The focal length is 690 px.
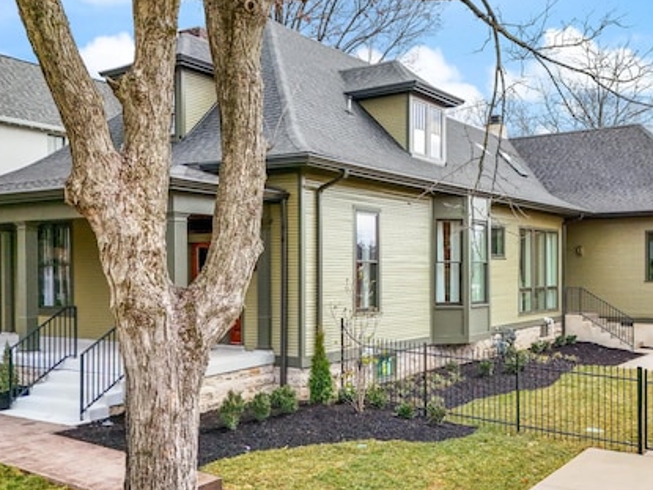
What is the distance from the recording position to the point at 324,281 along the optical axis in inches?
456

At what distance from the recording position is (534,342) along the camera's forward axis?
18166 millimetres

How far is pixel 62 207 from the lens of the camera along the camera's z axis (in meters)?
11.0

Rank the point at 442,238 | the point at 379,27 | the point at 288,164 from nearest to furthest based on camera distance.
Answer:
the point at 288,164
the point at 442,238
the point at 379,27

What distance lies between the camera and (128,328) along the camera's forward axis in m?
4.64

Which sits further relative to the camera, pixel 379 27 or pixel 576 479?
pixel 379 27

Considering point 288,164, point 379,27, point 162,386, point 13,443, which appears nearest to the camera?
point 162,386

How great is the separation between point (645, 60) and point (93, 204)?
5.18 meters

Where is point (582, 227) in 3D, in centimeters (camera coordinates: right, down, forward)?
(776, -52, 2049)

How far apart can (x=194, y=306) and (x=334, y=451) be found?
13.9 feet

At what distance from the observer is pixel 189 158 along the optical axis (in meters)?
12.3

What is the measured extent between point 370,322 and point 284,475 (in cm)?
543

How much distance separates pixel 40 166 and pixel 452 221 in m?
8.82

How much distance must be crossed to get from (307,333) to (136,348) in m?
6.85

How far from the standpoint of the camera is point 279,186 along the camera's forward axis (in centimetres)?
1154

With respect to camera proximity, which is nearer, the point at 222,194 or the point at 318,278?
the point at 222,194

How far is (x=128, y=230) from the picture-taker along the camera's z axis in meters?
4.64

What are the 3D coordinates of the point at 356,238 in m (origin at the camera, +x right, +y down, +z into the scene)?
(0.55, -0.10, 12.46)

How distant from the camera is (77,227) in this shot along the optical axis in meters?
14.2

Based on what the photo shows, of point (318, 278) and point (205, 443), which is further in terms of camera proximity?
point (318, 278)

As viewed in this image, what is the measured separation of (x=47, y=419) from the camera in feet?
32.0

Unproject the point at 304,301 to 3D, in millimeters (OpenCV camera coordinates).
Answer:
(-359, 945, 11339)

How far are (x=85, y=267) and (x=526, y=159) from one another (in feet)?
49.9
